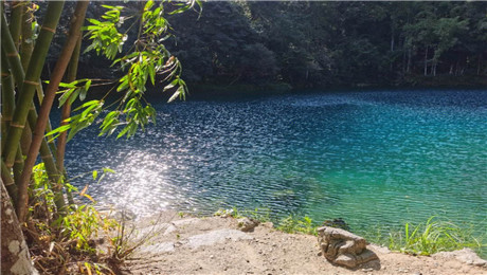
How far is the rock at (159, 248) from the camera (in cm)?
331.8
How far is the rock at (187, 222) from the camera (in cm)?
474.6
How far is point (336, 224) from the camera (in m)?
5.66
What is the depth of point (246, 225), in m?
4.55
